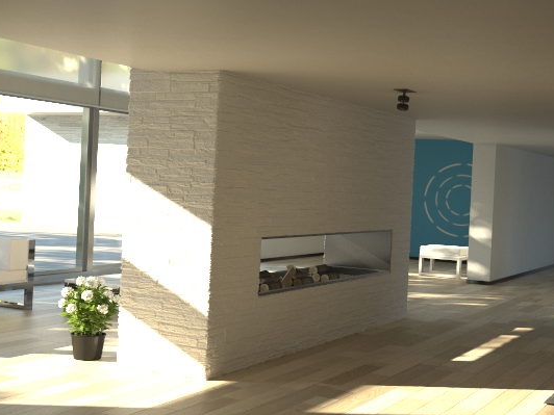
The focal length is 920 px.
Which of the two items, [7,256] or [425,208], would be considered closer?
[7,256]

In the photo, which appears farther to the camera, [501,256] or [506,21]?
[501,256]

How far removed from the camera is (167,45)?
481 centimetres

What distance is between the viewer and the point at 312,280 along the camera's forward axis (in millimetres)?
7740

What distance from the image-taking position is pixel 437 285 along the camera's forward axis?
40.7ft

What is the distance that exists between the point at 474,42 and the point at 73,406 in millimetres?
2830

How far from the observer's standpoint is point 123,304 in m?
6.10

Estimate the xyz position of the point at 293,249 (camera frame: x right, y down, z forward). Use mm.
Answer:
(274, 708, 15748)

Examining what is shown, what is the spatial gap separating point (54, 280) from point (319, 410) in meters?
6.04

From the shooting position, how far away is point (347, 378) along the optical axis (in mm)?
6100

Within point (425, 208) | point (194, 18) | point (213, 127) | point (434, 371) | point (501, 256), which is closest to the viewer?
point (194, 18)

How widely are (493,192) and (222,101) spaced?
7690mm

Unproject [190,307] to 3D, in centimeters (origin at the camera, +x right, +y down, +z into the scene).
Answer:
(-55, 63, 586)

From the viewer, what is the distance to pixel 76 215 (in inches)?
428

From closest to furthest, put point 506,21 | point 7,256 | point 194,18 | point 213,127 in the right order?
point 506,21, point 194,18, point 213,127, point 7,256

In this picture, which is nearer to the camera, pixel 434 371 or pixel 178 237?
pixel 178 237

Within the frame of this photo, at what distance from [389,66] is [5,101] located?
5744mm

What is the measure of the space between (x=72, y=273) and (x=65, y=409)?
6013mm

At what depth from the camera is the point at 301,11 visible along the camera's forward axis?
3.72 meters

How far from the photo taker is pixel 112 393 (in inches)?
210

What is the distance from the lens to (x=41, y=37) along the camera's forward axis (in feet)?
15.6

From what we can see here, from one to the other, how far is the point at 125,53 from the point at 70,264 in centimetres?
604

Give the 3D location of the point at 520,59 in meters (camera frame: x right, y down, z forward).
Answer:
(1.25, -0.76, 4.76)
